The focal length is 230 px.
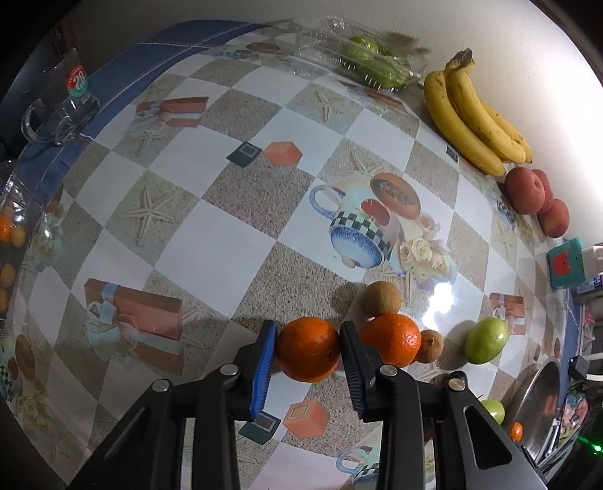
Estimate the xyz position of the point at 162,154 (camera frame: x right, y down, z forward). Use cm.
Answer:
(-12.5, -9.8, 15.8)

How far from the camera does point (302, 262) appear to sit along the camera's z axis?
159 millimetres

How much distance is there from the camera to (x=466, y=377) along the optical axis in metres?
0.147

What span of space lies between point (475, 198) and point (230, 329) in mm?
289

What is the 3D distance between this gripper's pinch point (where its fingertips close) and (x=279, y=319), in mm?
24

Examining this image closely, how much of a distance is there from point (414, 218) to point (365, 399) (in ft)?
0.553

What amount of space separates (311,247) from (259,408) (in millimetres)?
116

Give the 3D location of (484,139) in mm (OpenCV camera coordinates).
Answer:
(235, -165, 202)

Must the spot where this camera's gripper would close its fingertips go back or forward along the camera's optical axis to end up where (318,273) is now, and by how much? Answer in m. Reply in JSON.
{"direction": "forward", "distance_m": 0.029}

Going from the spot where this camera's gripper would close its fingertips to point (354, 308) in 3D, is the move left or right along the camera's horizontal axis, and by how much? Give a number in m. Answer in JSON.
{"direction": "right", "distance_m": 0.034}

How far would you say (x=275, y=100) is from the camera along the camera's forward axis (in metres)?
0.190

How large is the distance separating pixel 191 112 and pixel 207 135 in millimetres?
45

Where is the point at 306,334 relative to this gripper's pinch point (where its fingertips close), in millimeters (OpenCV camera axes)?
(1, -1, -21)

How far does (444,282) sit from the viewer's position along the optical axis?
179 mm

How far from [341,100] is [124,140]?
236mm

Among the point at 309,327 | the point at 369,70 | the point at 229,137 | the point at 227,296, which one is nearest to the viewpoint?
the point at 309,327

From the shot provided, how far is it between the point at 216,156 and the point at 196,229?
67 mm

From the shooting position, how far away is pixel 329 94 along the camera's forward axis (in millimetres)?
207

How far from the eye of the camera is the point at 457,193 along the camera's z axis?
208 mm

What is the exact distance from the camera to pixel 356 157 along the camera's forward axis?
7.49 inches

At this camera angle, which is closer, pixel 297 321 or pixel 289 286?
pixel 297 321

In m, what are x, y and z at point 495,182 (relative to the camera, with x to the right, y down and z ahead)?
(0.283, -0.124, 0.243)

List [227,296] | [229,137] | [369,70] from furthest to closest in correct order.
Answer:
[369,70]
[229,137]
[227,296]

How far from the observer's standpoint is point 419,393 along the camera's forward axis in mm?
66

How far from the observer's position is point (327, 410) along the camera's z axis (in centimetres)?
13.7

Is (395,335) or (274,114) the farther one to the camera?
(274,114)
